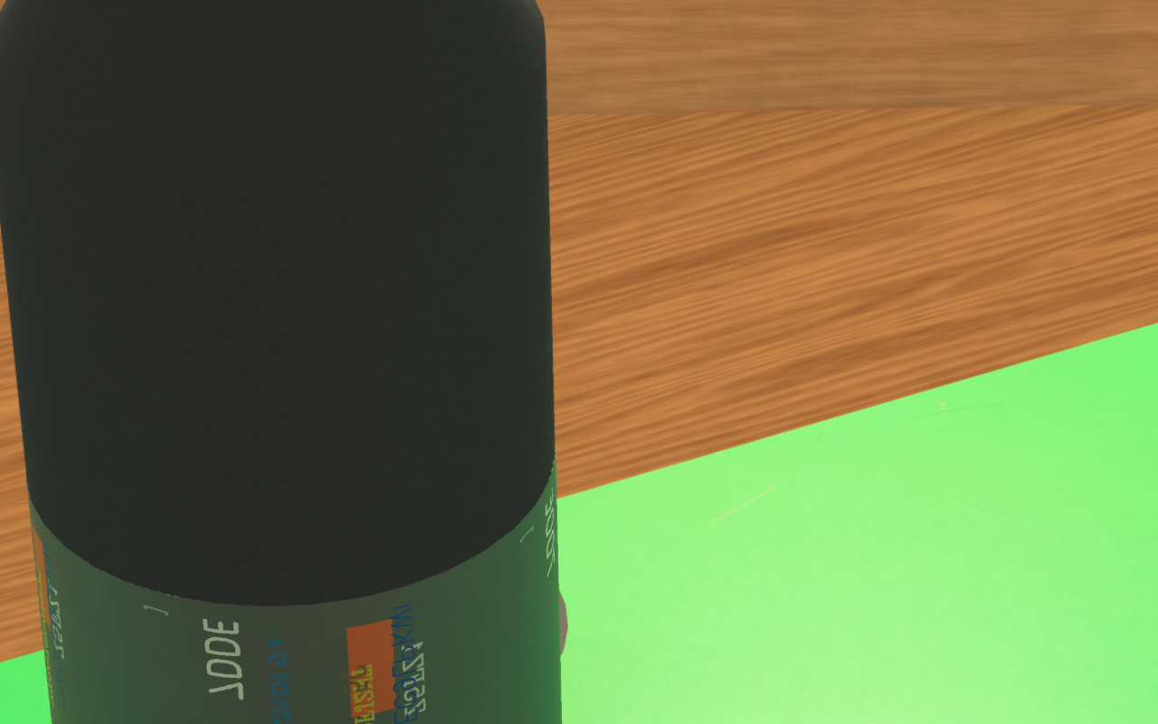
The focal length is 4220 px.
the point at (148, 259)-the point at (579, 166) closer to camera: the point at (148, 259)
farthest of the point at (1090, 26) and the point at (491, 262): the point at (1090, 26)
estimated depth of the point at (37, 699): 35.6 inches
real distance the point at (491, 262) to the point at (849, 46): 91.0 inches
